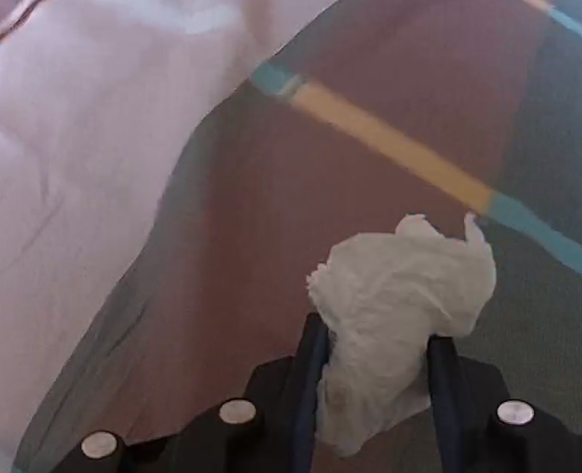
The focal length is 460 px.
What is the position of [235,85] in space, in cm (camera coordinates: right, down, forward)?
(-2.6, -6.7, 19.7)

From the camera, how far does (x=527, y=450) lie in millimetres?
61

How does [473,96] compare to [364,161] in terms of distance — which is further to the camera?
[473,96]

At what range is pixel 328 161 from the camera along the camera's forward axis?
0.19m

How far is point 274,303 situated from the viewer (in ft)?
0.52

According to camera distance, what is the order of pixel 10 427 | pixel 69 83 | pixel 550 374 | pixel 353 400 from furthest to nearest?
pixel 69 83 → pixel 550 374 → pixel 10 427 → pixel 353 400

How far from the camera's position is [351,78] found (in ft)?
0.68

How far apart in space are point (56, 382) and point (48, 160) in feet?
0.29

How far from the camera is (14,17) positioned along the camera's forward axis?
20.0 cm

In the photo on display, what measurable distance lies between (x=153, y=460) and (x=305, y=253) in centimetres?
10.4

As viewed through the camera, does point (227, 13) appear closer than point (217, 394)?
No

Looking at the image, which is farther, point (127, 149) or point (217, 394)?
point (127, 149)

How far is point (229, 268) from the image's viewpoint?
161 mm

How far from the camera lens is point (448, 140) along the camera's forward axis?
0.20 metres

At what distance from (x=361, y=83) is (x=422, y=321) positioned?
0.456 ft

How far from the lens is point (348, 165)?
0.613 ft

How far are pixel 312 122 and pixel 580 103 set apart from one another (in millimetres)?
171

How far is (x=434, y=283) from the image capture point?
106 mm

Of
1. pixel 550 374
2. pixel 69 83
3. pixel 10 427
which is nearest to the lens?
pixel 10 427

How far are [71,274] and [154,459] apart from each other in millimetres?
98

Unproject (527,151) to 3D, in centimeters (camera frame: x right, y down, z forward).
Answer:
(11.7, -4.3, 20.5)

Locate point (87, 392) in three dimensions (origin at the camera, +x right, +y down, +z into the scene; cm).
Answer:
(-7.0, 5.1, 13.6)
